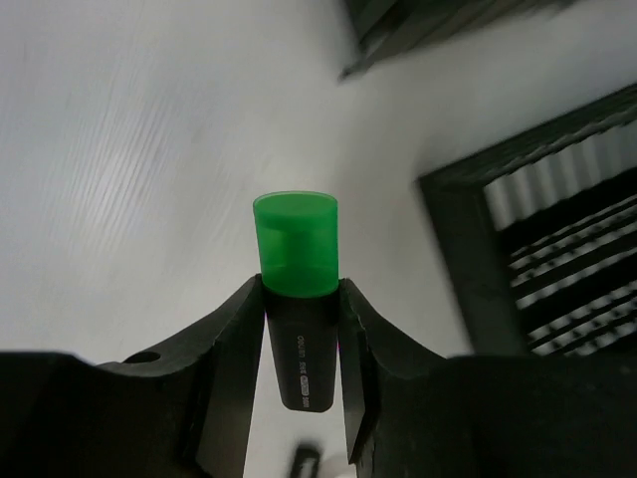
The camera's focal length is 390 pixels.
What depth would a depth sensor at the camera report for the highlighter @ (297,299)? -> 126 millimetres
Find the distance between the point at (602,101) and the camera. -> 345 millimetres
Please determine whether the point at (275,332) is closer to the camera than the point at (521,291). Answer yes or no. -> yes
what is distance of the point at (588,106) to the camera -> 347 millimetres
